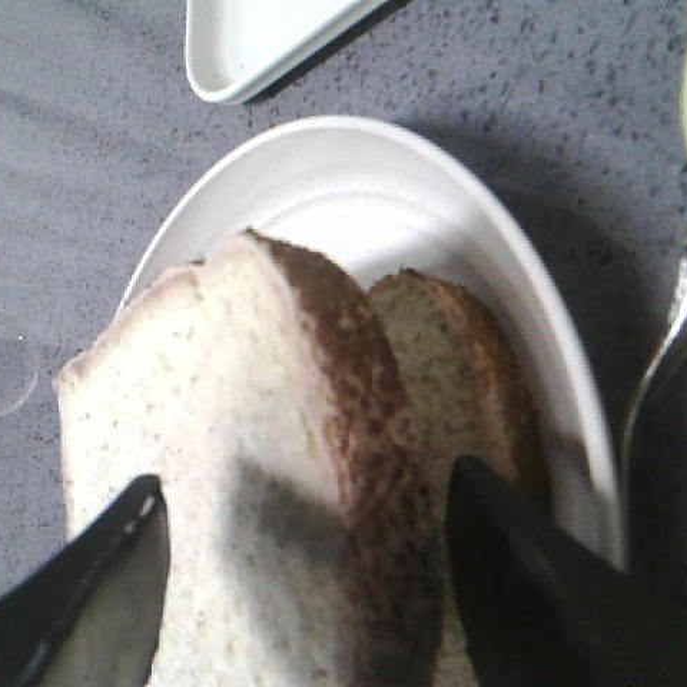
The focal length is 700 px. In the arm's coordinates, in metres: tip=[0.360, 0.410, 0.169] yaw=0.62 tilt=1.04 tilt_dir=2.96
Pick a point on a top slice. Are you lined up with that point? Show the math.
Top slice: pixel (219, 431)
Spot straight below the gripper: (316, 520)
Gap right in the image ≈ -0.018 m
Gap up in the image ≈ 0.016 m
Image right, in the arm's axes = (cos(yaw), sin(yaw)) = (cos(0.62), sin(0.62)) = (0.814, 0.581)
Image up, in the arm's axes = (-sin(yaw), cos(yaw)) = (-0.581, 0.814)
Move = gap right × image right + gap up × image up = -0.018 × (0.814, 0.581) + 0.016 × (-0.581, 0.814) = (-0.024, 0.003) m
Goal = tip + move = (0.360, 0.410) + (-0.024, 0.003) = (0.336, 0.413) m
Distance to move = √((-0.024)² + 0.003²) = 0.024 m
Lined up (within 0.02 m)? 0.024 ≥ 0.02, so no
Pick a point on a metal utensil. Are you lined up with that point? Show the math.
Metal utensil: pixel (676, 317)
Spot straight below the gripper: (316, 520)
Gap right in the image ≈ 0.044 m
Gap up in the image ≈ 0.031 m
Image right, in the arm's axes = (cos(yaw), sin(yaw)) = (cos(0.62), sin(0.62)) = (0.814, 0.581)
Image up, in the arm's axes = (-sin(yaw), cos(yaw)) = (-0.581, 0.814)
Move = gap right × image right + gap up × image up = 0.044 × (0.814, 0.581) + 0.031 × (-0.581, 0.814) = (0.018, 0.051) m
Goal = tip + move = (0.360, 0.410) + (0.018, 0.051) = (0.378, 0.461) m
Distance to move = √(0.018² + 0.051²) = 0.054 m
Lined up (within 0.02 m)? 0.054 ≥ 0.02, so no
